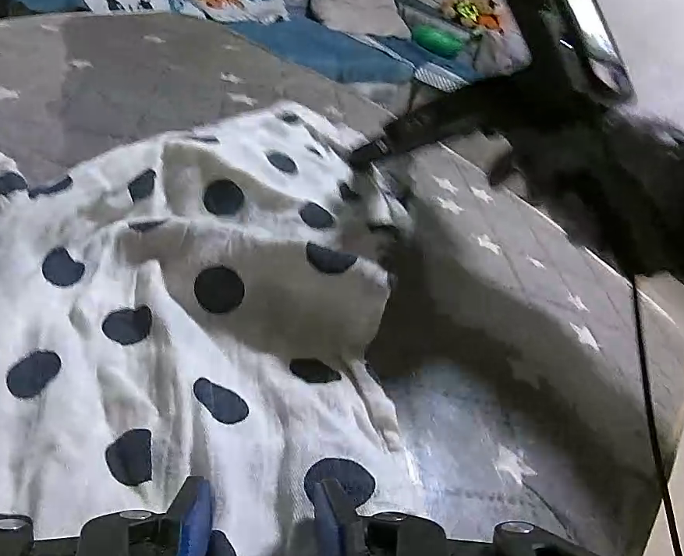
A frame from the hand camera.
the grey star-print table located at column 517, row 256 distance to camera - 41.7 centimeters.
